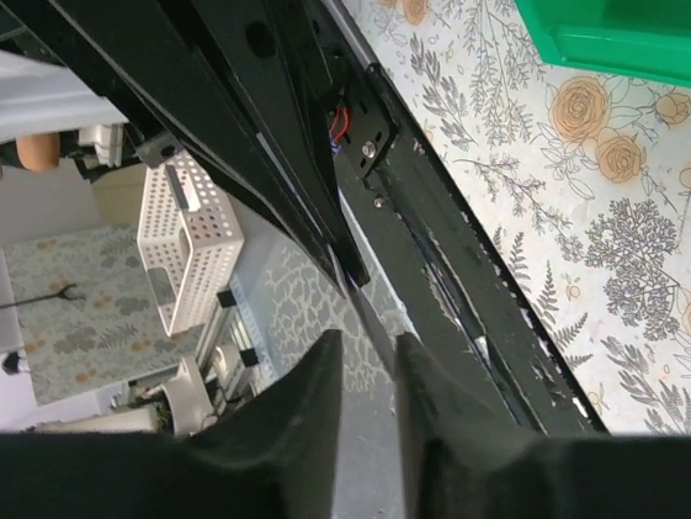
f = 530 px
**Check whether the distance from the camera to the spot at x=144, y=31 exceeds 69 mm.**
Yes.

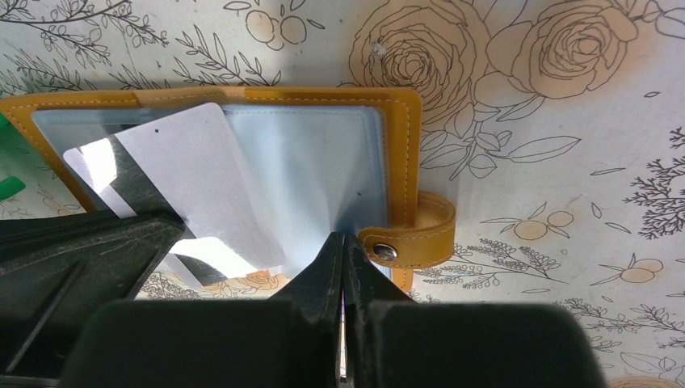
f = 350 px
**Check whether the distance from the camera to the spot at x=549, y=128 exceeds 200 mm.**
No.

